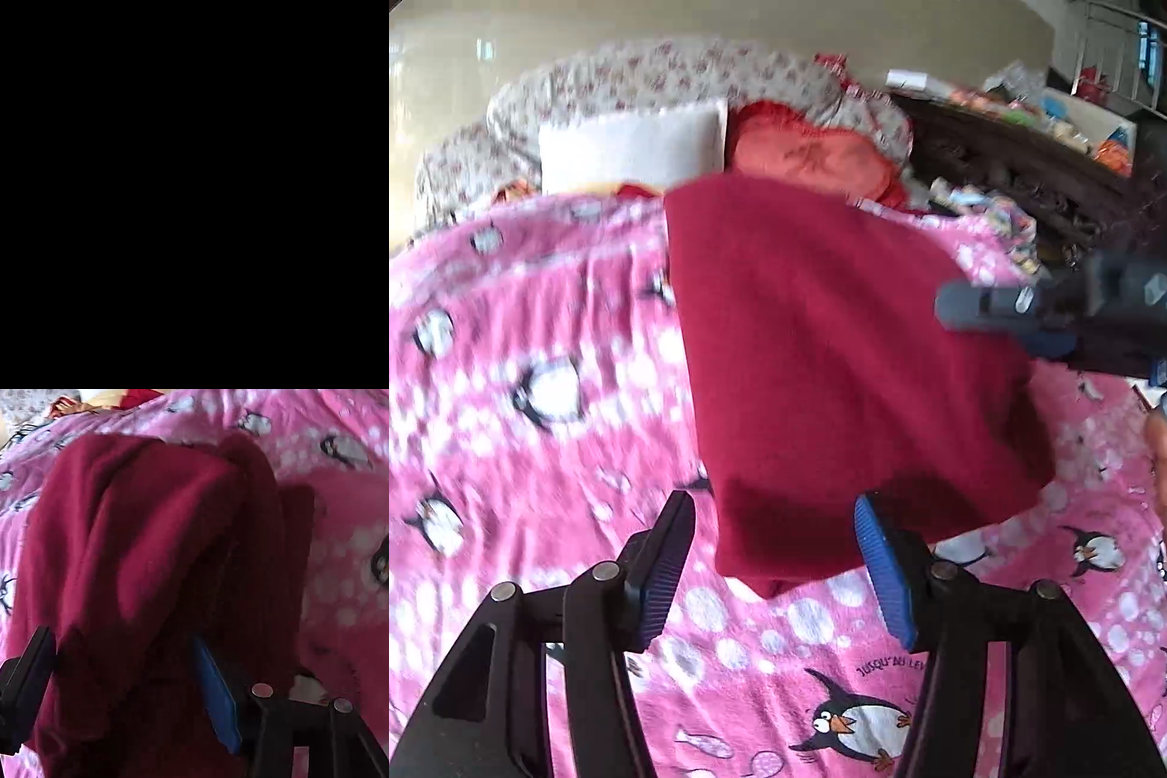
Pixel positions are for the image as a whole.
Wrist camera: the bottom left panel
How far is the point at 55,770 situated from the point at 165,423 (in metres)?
0.339

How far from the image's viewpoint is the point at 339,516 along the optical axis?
0.614 feet

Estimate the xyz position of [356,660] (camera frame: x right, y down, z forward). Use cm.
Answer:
(10.2, 4.7, 15.5)

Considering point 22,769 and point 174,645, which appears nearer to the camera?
point 174,645

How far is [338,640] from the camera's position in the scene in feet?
0.537

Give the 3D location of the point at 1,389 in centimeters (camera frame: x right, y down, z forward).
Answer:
(-62.4, -67.5, 66.8)

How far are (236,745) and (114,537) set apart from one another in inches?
3.67

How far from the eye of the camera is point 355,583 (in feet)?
0.558

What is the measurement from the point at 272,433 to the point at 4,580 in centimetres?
33.8

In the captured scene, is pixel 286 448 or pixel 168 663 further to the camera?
pixel 286 448

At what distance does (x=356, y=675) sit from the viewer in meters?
0.150

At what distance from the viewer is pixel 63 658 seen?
0.333 ft

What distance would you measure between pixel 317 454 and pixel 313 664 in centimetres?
17.8

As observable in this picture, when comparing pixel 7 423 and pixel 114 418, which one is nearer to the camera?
pixel 114 418

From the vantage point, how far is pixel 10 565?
0.918 ft

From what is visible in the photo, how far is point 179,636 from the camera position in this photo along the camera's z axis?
122mm

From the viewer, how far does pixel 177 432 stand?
27.6cm
